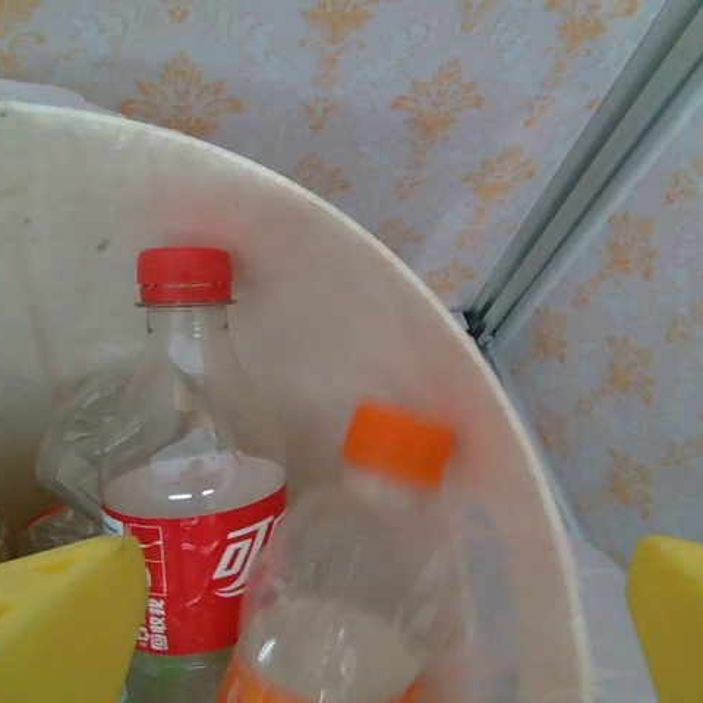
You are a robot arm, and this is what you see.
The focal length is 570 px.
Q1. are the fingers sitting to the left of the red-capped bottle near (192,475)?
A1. No

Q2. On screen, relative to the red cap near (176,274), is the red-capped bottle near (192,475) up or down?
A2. Down

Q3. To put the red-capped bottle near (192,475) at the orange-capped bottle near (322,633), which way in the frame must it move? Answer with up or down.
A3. Down

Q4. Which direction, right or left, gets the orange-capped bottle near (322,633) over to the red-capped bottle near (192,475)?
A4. Left

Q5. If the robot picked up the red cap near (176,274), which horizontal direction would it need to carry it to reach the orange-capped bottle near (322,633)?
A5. Right

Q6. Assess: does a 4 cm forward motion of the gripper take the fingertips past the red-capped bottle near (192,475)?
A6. No

